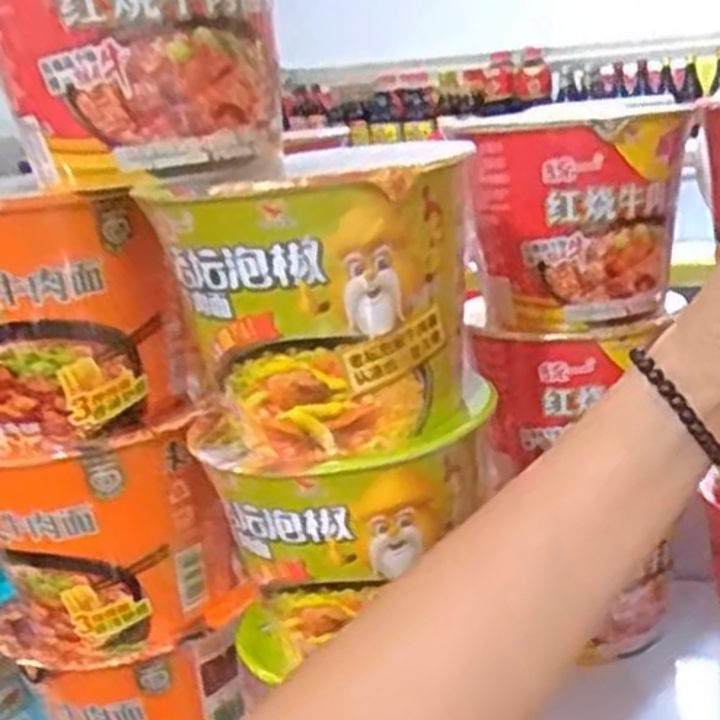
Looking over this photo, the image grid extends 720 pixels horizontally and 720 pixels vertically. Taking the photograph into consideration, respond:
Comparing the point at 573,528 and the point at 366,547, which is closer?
the point at 573,528

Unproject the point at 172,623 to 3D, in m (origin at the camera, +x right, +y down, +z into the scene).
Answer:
(-0.091, 0.130, 0.498)

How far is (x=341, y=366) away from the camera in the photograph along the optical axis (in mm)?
392

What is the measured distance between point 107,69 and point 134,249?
8.0 centimetres

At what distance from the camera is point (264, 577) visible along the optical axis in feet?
1.432

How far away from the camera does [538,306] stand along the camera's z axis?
1.794ft

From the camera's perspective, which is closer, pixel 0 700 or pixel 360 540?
pixel 360 540

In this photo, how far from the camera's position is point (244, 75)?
42.6cm

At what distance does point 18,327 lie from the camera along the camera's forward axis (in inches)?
17.47

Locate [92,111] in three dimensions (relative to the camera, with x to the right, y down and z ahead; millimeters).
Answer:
(-98, -91, 413)

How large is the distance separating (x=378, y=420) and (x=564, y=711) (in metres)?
0.292

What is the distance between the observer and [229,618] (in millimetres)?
505

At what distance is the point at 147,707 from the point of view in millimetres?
493

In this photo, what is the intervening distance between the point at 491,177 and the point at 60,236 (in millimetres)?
215

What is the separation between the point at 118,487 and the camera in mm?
467

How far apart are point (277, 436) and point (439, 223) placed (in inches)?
4.14

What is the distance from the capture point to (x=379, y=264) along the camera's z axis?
38.4 centimetres

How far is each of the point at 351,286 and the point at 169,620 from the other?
0.211 meters

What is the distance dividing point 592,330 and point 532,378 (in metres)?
0.043

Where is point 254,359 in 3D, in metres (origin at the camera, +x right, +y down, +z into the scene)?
(-0.039, 0.001, 0.397)

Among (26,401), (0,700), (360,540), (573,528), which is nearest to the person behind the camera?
(573,528)

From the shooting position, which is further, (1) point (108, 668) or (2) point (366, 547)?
(1) point (108, 668)

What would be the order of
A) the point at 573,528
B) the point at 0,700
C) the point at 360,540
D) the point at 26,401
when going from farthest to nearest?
the point at 0,700
the point at 26,401
the point at 360,540
the point at 573,528
